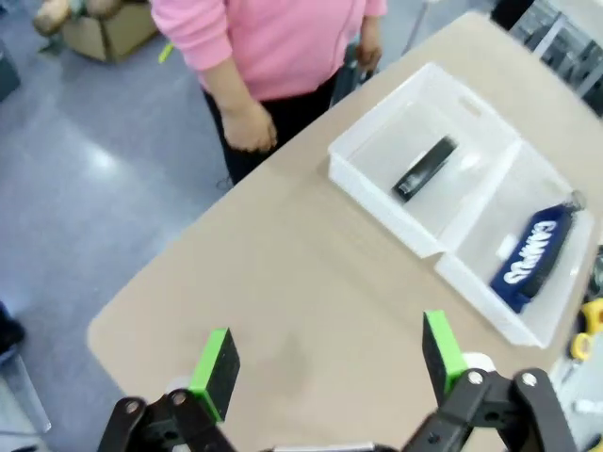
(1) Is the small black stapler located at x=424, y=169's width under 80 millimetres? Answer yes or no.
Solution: Yes
